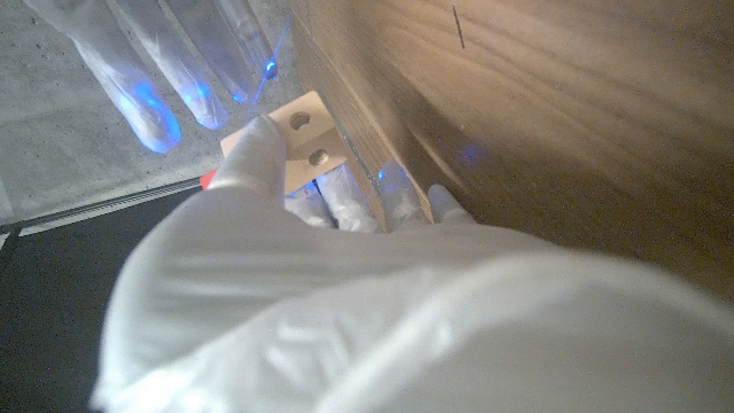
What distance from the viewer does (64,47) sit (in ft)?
1.668

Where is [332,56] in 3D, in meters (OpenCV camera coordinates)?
(-0.043, -0.207, 0.367)

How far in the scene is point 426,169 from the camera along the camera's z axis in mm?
209

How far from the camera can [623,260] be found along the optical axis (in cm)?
9.3

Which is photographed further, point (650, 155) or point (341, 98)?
point (341, 98)

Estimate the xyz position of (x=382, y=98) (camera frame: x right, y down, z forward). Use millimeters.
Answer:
(20, -103, 248)

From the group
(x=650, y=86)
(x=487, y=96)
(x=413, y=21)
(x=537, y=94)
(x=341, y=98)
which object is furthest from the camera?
(x=341, y=98)

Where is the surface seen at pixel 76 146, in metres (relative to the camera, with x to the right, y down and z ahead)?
(-0.697, -0.151, 0.624)

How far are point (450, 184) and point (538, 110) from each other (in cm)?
7.8

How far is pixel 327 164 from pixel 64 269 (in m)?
0.843

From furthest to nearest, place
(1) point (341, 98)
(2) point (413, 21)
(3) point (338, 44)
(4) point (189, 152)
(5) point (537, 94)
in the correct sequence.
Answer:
(4) point (189, 152)
(1) point (341, 98)
(3) point (338, 44)
(2) point (413, 21)
(5) point (537, 94)

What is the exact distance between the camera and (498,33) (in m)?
0.117

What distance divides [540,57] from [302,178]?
0.117 metres

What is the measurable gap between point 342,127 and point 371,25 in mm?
197

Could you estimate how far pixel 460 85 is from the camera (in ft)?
0.485

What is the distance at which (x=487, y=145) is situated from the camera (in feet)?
0.460

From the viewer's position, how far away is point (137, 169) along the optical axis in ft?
2.328

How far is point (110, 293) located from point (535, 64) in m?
0.828

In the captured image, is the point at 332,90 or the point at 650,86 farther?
the point at 332,90

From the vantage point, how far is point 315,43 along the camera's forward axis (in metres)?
0.433

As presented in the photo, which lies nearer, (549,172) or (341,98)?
(549,172)

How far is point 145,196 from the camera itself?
29.39 inches

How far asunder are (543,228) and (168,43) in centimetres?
22.7
